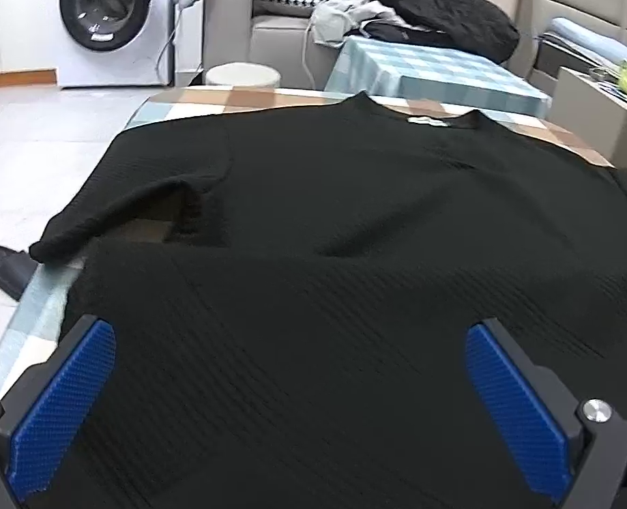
farther from camera: the point at (148, 219) than the point at (461, 211)?

no

farther from camera: the point at (7, 149) than the point at (383, 167)?

yes

farther from camera: the point at (78, 263) than the point at (158, 307)?

yes

i need the depth for the point at (353, 252)
Use cm.

36 cm

